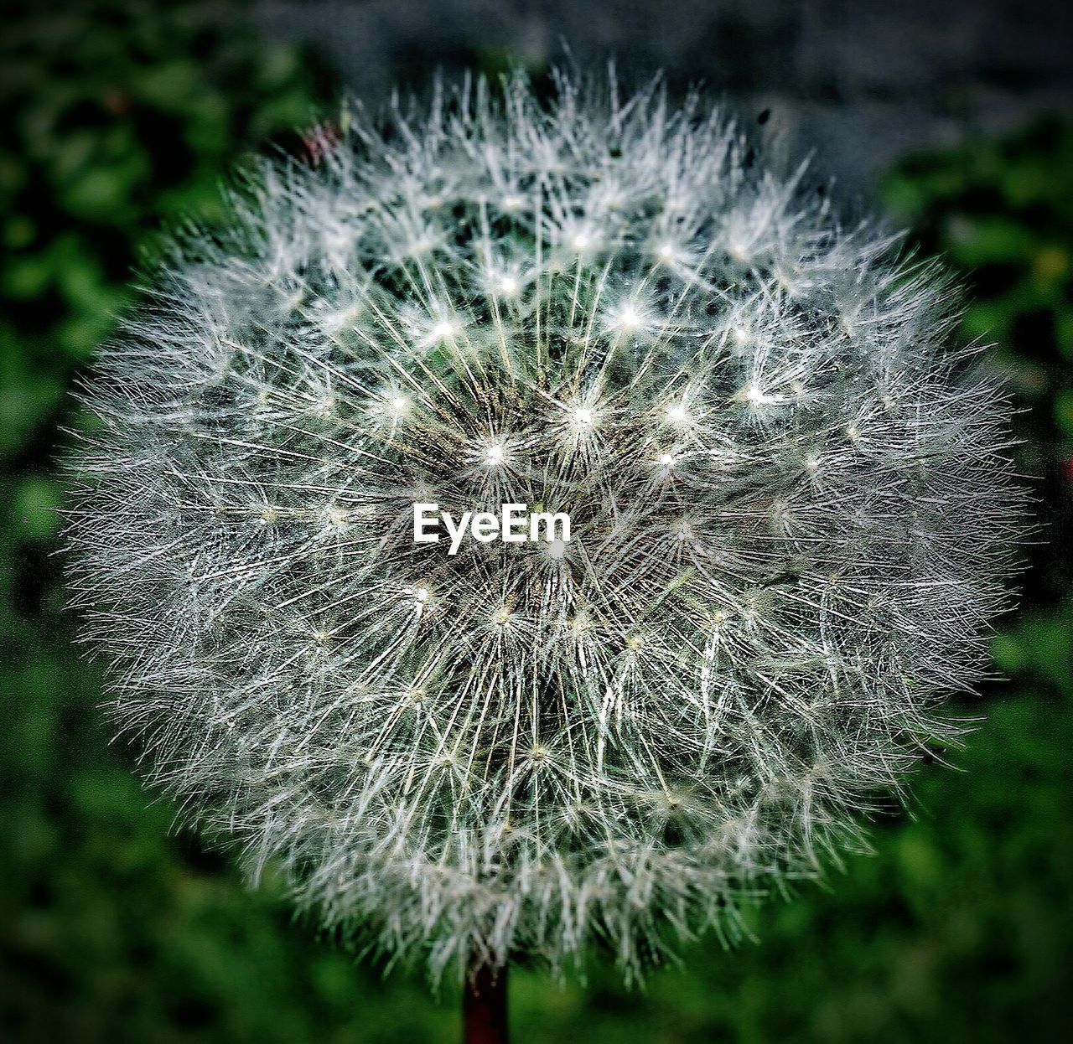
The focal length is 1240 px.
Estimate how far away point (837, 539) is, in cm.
5.6
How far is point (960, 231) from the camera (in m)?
0.075
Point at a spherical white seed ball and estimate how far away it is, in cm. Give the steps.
Position in the image: (591, 412)
Edges: (76, 560), (1010, 489)
Size in pixels = sqrt((1010 - 76)**2 + (560 - 489)**2) = 937 px
True size ~ 4.4 cm
Distance from the camera = focal length * true size / size in pixels = 1240 * 4.4 / 937 = 5.8 cm
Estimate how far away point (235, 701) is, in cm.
5.9
